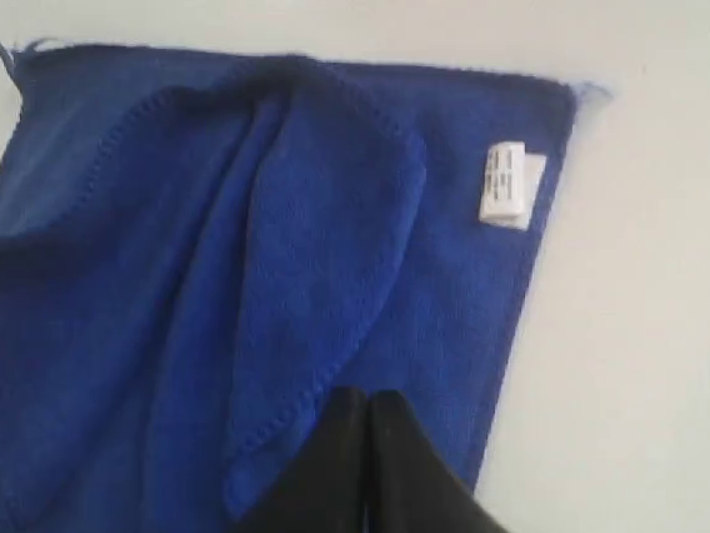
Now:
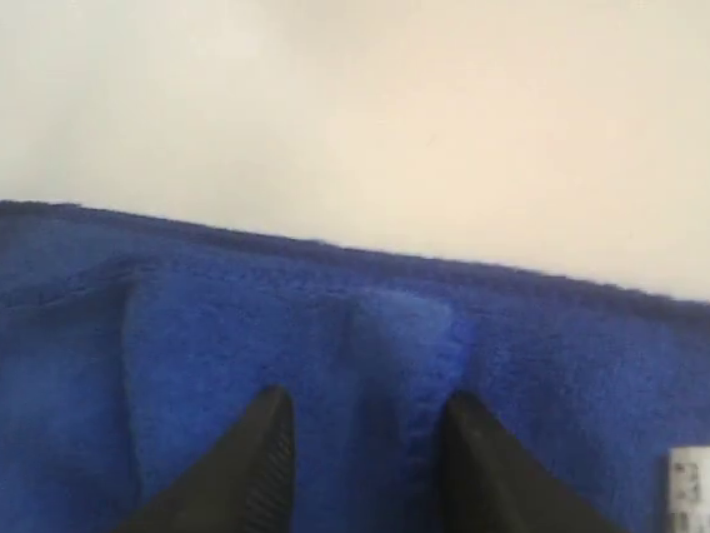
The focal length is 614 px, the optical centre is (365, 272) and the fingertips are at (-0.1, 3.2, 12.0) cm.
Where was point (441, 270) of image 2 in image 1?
[383, 71]
